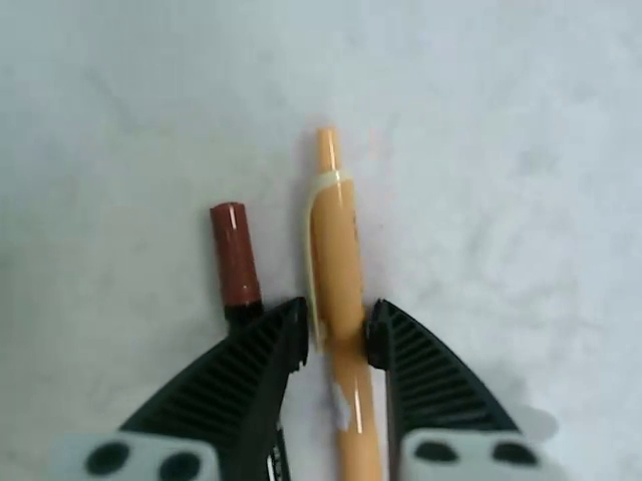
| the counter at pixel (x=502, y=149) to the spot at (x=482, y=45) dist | 2.9 cm |
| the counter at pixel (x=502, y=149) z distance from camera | 13.1 cm |
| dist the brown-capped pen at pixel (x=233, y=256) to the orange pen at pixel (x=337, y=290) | 3.1 cm |
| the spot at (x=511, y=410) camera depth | 14.4 cm |
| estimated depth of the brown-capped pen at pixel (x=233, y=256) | 12.6 cm |
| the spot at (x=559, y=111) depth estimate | 12.9 cm |
